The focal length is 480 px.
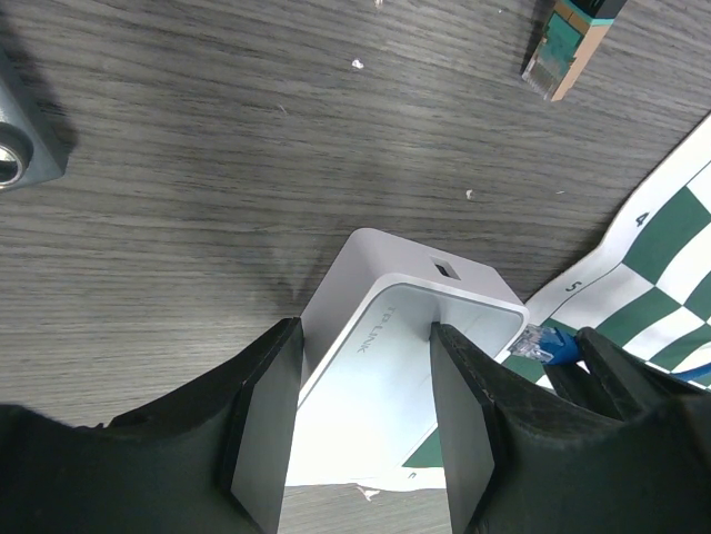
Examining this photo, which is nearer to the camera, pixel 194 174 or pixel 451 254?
pixel 194 174

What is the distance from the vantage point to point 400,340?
0.145m

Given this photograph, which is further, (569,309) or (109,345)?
(569,309)

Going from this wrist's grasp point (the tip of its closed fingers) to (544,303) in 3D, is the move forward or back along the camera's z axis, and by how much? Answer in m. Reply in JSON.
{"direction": "forward", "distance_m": 0.047}

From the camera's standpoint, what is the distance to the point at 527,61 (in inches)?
4.92

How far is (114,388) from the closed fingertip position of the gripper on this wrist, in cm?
8.1

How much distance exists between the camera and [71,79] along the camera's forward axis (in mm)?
97

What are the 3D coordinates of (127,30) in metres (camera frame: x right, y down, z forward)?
(-0.044, -0.046, 0.094)

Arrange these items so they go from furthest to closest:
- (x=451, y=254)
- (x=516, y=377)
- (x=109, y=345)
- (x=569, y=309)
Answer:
(x=569, y=309), (x=451, y=254), (x=109, y=345), (x=516, y=377)

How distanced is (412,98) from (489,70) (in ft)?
0.072

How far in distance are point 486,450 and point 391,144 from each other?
83 millimetres

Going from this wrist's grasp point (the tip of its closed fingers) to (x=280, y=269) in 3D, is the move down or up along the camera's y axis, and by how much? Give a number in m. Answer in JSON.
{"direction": "up", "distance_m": 0.018}

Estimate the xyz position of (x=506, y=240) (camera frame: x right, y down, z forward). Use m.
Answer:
(0.053, -0.009, 0.167)

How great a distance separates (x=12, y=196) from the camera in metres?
0.107

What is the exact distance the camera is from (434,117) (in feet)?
0.418

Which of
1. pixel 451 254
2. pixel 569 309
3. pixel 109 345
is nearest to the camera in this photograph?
pixel 109 345

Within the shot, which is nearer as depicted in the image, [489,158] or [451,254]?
[489,158]

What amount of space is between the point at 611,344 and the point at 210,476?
177mm

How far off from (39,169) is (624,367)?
0.196 metres

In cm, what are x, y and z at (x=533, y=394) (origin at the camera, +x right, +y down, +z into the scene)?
(3.2, 2.3, 8.4)

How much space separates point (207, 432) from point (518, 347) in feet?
0.475

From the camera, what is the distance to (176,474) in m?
0.055

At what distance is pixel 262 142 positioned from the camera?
0.385 ft

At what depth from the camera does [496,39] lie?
11.9cm

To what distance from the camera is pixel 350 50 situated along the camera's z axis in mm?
110

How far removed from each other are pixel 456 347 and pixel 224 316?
7.3 centimetres

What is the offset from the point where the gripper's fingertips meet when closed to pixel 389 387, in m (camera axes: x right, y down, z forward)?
(0.009, 0.021, 0.009)
